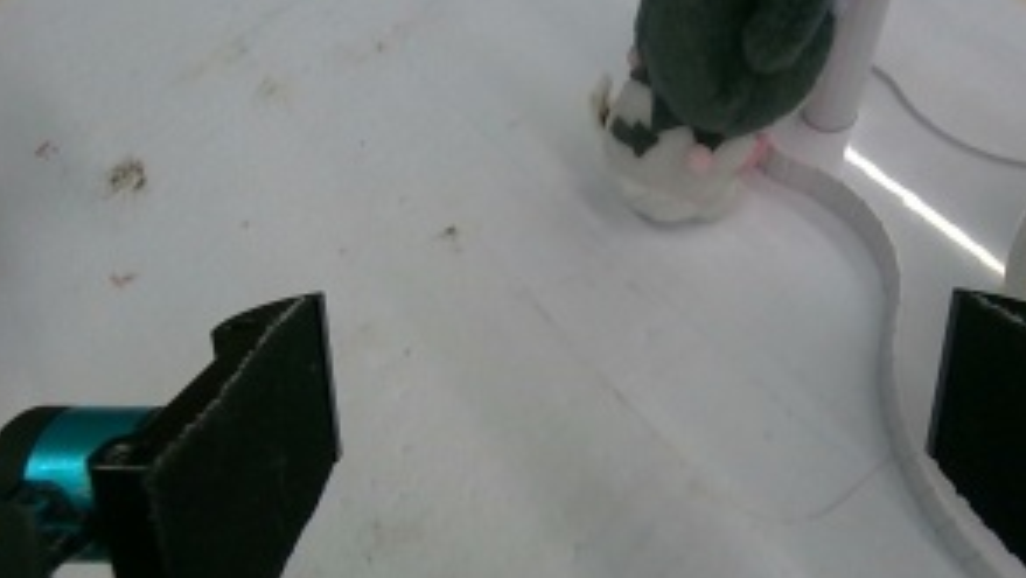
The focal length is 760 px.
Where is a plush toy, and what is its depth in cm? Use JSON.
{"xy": [737, 19], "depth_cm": 20.1}
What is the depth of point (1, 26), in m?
0.398
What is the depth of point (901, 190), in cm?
26.2
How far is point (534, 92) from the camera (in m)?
0.321
